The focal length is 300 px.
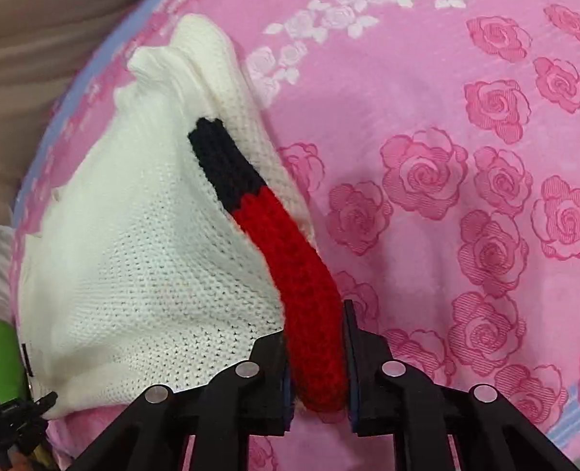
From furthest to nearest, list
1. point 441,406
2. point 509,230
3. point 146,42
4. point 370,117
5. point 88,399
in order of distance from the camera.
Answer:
1. point 146,42
2. point 88,399
3. point 370,117
4. point 509,230
5. point 441,406

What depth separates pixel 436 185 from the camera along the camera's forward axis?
4.49 inches

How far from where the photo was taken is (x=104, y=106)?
31.9 cm

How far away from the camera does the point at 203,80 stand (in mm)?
165

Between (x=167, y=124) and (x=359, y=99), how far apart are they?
0.457 ft

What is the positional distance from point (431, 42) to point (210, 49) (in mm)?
141

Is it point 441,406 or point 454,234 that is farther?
point 454,234

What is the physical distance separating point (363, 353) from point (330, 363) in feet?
0.03

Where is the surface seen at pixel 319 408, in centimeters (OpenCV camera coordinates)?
(0.8, 5.3, 8.1)

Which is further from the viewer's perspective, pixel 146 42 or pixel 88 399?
pixel 146 42

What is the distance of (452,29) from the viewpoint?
119 mm

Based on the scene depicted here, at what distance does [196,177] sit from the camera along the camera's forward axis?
145 millimetres

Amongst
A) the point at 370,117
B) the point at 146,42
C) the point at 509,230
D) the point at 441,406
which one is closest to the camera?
the point at 441,406

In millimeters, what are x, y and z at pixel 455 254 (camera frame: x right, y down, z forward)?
(65, 7, 106)

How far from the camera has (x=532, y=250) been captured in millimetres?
90

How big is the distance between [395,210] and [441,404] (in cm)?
8.3

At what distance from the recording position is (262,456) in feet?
0.42

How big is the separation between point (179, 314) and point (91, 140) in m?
0.30

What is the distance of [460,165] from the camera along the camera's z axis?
0.11 m

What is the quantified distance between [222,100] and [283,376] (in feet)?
0.47

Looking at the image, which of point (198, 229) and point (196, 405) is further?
point (198, 229)

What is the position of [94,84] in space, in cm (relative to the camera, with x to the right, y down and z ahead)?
(-34.5, -25.7, 38.7)

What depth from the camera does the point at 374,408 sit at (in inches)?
2.48
